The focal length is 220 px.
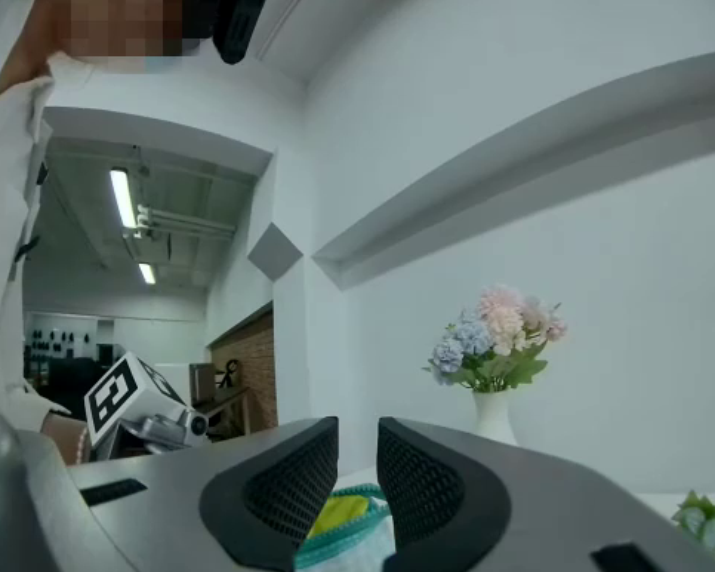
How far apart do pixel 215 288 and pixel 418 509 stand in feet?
13.943

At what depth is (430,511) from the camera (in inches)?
2.13

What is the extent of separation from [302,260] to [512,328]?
0.847 metres

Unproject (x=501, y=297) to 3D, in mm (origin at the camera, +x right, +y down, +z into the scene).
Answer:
(181, 11, 254)

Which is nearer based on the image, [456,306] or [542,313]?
[542,313]

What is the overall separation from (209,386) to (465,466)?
5.546 ft

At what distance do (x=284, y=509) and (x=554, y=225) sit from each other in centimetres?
65.7

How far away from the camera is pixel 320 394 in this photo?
79.1 centimetres

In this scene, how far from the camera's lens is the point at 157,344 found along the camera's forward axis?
3378 mm

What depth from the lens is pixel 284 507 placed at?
0.055 metres

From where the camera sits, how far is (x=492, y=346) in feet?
0.757

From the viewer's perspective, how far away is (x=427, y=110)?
0.567 m

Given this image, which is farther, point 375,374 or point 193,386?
point 193,386

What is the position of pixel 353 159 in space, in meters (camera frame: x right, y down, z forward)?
(-0.017, -0.485, 0.806)

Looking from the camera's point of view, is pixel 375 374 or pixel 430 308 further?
pixel 375 374

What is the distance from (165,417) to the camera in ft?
0.423

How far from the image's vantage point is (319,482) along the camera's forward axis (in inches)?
2.99
